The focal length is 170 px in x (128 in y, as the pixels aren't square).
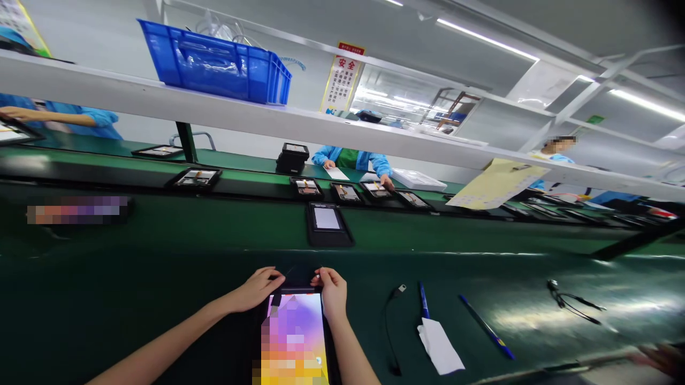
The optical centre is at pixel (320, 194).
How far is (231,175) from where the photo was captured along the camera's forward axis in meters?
0.93

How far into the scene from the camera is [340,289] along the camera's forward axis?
364 mm

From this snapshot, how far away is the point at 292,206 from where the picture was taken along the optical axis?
0.72 metres

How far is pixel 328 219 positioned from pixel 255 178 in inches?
21.53

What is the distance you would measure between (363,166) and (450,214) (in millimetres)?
785

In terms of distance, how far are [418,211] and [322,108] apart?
1.91m

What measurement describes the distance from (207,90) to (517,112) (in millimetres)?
2954

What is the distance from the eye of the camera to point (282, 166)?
3.391ft

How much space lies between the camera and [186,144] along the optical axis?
842 mm

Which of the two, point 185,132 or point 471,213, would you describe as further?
point 471,213

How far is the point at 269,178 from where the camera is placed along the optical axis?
0.99m

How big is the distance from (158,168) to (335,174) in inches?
38.27

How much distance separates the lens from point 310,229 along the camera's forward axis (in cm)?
61.5

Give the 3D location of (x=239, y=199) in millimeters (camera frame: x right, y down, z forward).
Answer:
(-337, 30, 711)

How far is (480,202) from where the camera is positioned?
0.45 meters

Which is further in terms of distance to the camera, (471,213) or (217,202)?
(471,213)

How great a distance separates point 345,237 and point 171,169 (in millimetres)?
905

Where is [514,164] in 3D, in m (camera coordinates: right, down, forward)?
(0.431, -0.087, 0.377)

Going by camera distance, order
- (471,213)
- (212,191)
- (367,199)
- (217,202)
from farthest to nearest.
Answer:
(471,213), (367,199), (212,191), (217,202)

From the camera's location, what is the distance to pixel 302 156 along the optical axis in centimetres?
98.9

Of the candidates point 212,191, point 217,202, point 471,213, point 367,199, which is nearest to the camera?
point 217,202

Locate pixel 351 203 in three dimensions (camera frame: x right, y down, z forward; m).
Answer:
(0.154, 0.064, 0.864)
